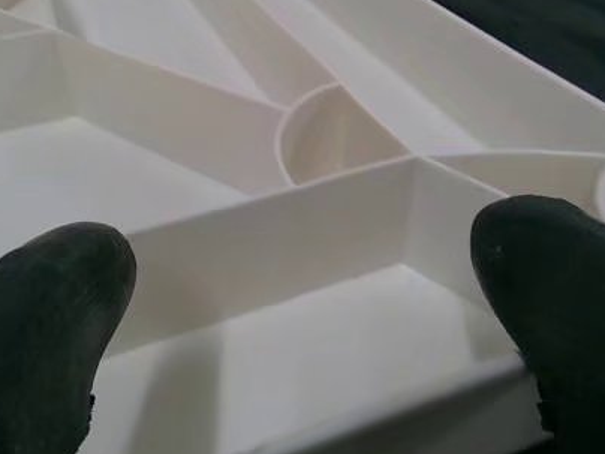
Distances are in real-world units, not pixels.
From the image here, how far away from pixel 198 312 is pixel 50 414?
0.07 meters

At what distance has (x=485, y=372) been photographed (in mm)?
101

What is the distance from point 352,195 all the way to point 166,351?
5.4 centimetres

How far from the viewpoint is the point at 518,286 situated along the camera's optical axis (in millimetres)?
92

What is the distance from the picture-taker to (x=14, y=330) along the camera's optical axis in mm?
64

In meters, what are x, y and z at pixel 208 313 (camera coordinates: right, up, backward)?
(-0.022, -0.020, -0.140)

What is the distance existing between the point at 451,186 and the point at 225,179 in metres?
0.07

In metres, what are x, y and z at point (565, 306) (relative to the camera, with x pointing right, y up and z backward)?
(0.033, -0.010, -0.081)

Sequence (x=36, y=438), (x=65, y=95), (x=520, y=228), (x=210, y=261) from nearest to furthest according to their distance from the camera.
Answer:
(x=36, y=438) < (x=520, y=228) < (x=210, y=261) < (x=65, y=95)

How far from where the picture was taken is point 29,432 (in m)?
0.06

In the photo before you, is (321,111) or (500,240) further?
(321,111)

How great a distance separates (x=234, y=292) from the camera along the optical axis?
139 millimetres

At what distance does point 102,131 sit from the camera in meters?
0.19

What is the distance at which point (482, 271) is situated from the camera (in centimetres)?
10.1

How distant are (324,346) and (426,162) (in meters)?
0.05

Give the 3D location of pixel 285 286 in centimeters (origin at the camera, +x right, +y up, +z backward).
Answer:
(-0.4, -1.4, -14.4)

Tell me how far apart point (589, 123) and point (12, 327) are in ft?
0.47

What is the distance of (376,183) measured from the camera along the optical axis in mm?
137

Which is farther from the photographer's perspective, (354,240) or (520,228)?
(354,240)

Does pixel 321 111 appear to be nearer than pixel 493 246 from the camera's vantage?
No

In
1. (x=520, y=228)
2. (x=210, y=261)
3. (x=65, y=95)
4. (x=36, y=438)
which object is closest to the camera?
(x=36, y=438)

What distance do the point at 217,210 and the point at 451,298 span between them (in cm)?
6.0

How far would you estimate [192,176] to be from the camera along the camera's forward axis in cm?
17.7
